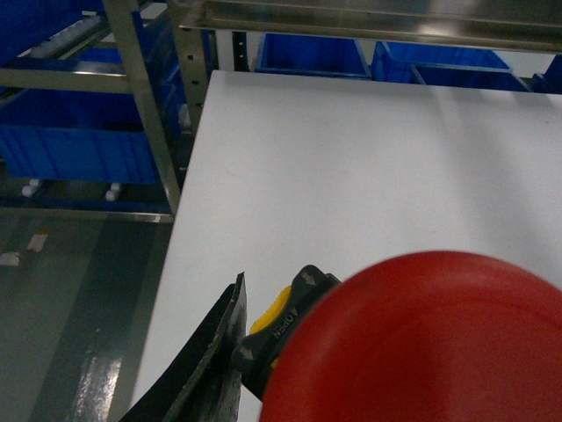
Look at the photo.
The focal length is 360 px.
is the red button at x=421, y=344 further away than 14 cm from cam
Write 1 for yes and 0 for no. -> 0
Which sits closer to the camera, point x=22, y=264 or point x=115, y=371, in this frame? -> point x=115, y=371
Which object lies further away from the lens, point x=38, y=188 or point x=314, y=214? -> point x=38, y=188
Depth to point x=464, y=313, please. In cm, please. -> 6.2
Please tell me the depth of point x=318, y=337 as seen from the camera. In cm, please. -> 6.2
